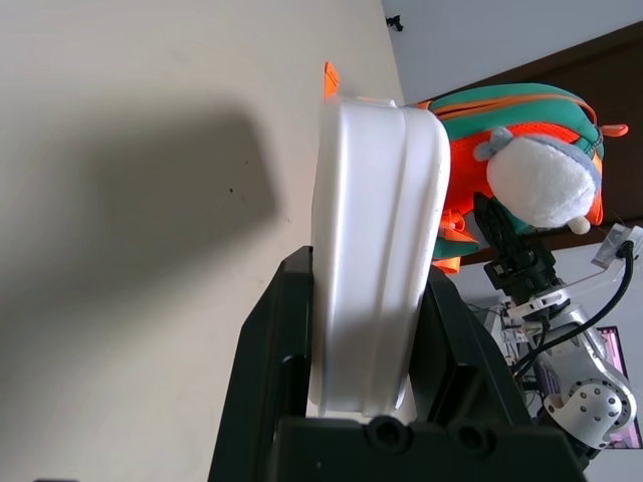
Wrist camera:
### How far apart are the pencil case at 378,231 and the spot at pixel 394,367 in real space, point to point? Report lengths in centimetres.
3.9 cm

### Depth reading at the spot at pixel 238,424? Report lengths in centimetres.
6.7 cm

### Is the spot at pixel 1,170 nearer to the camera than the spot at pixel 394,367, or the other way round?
the spot at pixel 394,367

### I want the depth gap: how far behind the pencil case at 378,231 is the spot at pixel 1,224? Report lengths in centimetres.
7.2 cm

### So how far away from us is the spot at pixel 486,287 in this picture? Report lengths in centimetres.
228.4 cm

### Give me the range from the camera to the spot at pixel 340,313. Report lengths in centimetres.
10.0 cm

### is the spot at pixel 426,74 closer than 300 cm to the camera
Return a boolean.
true

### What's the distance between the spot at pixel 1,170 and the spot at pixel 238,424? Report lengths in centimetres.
16.9 cm

